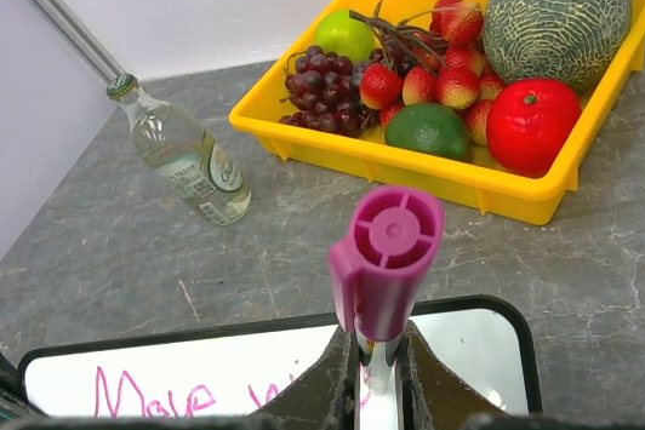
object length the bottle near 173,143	16.7 cm
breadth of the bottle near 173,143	6.3 cm
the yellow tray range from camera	35.5 cm
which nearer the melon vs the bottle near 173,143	The melon
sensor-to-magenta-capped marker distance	6.6 cm
